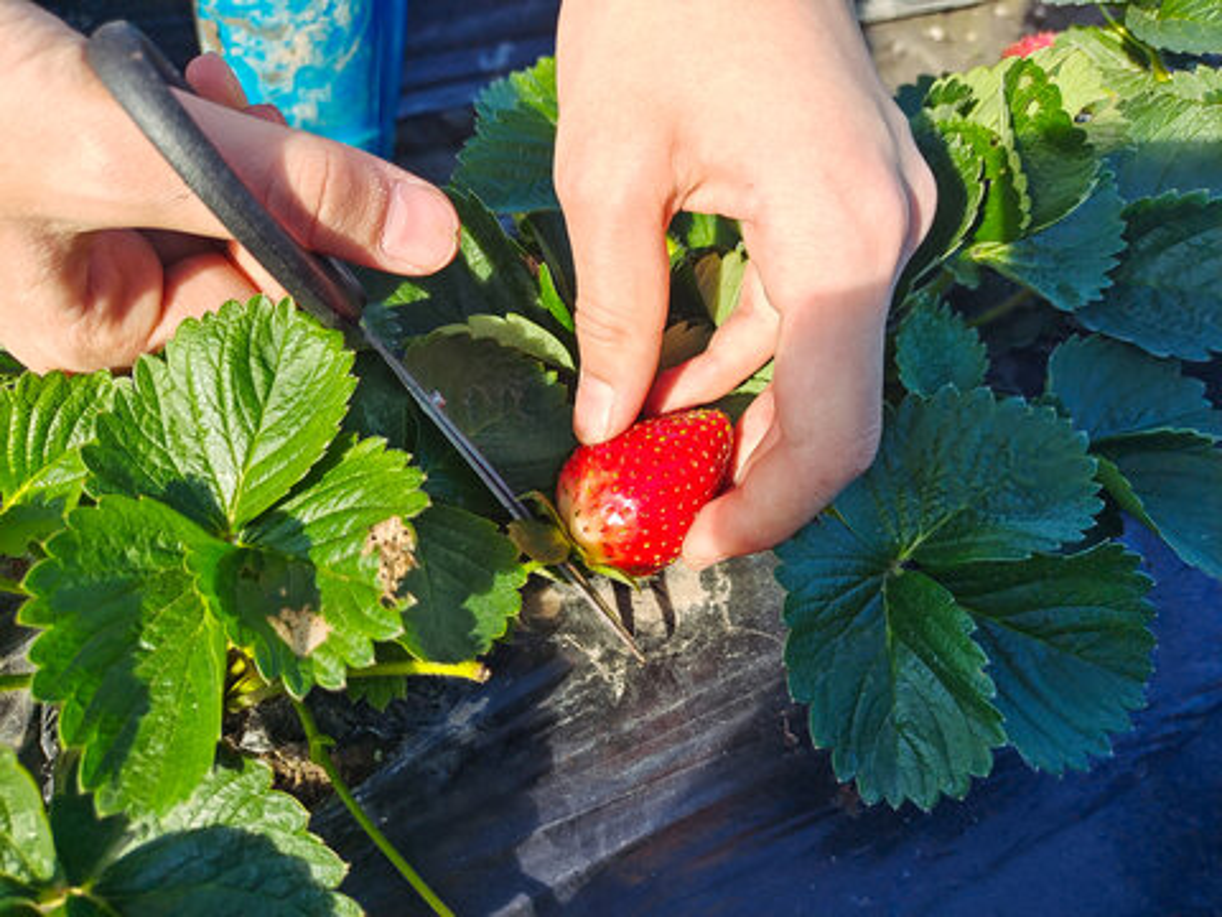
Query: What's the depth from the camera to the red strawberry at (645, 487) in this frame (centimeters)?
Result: Depth: 35.2 centimeters.
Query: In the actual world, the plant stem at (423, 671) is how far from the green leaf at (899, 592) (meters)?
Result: approx 0.106 meters
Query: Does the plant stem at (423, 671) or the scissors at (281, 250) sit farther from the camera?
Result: the plant stem
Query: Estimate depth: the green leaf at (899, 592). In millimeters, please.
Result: 356 millimeters or so.
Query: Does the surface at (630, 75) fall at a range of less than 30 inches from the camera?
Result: yes
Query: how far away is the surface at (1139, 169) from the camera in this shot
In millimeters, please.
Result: The surface at (1139, 169) sits about 437 millimeters away.
